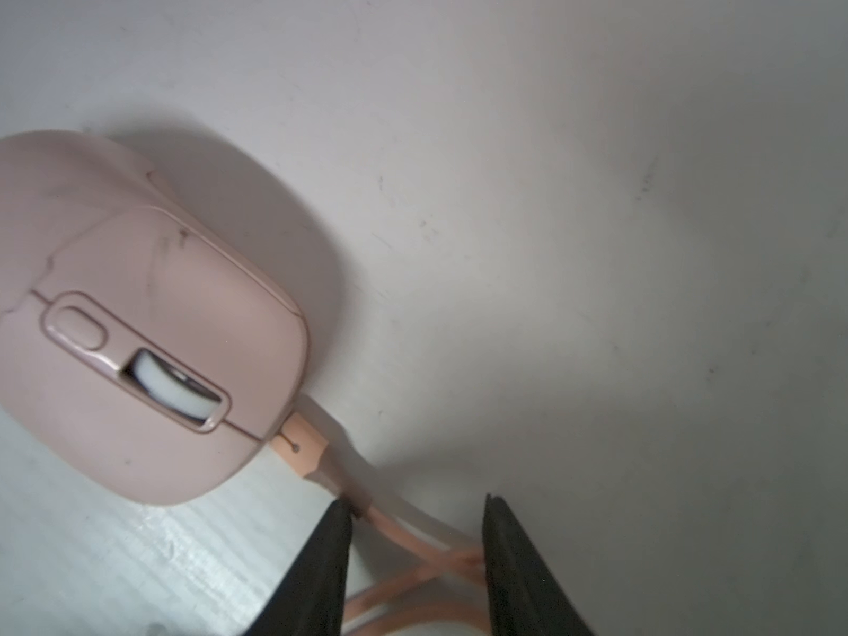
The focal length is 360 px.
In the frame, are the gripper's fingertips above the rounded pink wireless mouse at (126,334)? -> no
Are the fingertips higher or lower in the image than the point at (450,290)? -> lower
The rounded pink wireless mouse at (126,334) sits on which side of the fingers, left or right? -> left
